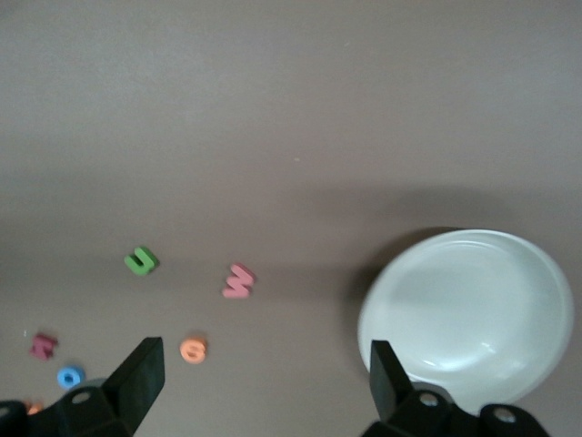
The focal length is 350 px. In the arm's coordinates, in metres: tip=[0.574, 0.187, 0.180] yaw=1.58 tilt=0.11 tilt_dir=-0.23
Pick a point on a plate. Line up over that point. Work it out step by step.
Plate: pixel (471, 309)
Spot straight below the gripper: (285, 239)
Gap right in the picture: about 0.186 m
Gap up in the picture: about -0.073 m
Picture right, in the arm's axes = (cos(yaw), sin(yaw)) = (cos(1.58), sin(1.58)) = (-0.009, 1.000)
Picture up, in the arm's axes = (-sin(yaw), cos(yaw)) = (-1.000, -0.009)
Move = gap right * picture right + gap up * picture up = 0.186 * (-0.009, 1.000) + (-0.073) * (-1.000, -0.009) = (0.071, 0.187) m
New position = tip + move = (0.574, 0.187) + (0.071, 0.187) = (0.645, 0.374) m
Distance to move = sqrt(0.071^2 + 0.187^2) = 0.200 m
Lined up to begin with (within 0.02 m)? 0.200 >= 0.02, so no
